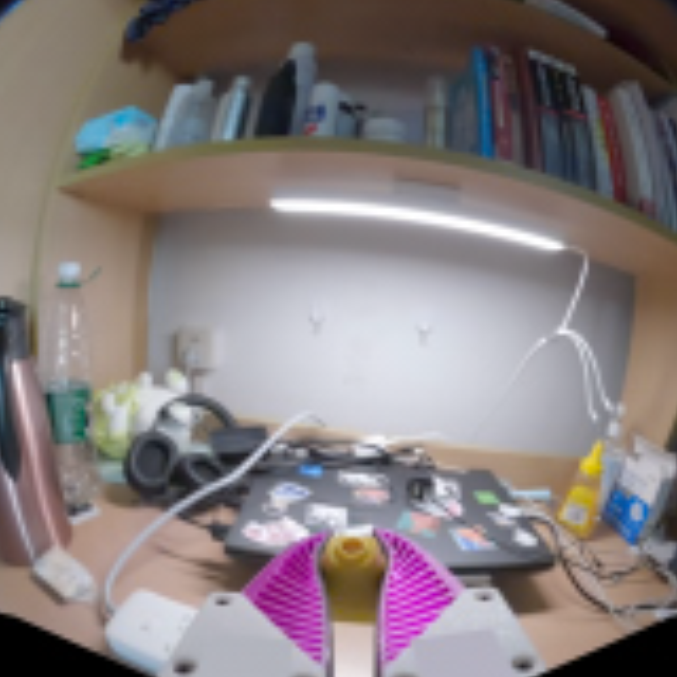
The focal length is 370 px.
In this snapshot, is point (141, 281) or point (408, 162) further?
point (141, 281)

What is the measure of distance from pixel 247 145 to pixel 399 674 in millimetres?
427

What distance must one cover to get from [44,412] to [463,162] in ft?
1.67

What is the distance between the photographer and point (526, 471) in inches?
22.40

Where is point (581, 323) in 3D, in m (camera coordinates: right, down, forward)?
(0.548, -0.052, 0.708)

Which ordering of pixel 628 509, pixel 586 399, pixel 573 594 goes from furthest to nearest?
pixel 586 399 > pixel 628 509 > pixel 573 594

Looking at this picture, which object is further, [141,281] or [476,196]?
[141,281]

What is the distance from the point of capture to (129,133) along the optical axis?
0.41m

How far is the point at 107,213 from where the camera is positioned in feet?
1.71

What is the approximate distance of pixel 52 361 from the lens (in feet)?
1.17

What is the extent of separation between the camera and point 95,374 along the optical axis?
54.6cm

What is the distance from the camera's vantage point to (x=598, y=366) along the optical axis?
710mm

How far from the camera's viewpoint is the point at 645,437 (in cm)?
45.4

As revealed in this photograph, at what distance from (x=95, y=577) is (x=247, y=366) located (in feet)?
1.83

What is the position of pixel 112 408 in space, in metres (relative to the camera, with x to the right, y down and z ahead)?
(-0.350, 0.096, 0.486)

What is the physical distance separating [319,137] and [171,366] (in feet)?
2.09

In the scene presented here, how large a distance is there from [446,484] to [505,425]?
1.145 feet

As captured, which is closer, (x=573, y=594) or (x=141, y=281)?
(x=573, y=594)

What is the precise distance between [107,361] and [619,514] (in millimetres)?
944

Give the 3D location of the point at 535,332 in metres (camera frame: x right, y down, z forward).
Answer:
(0.423, -0.025, 0.721)

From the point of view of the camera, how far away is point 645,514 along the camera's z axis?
1.207 ft

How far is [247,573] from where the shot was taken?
33.0 cm

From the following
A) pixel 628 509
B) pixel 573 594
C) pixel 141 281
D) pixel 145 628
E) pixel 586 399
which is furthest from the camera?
pixel 586 399
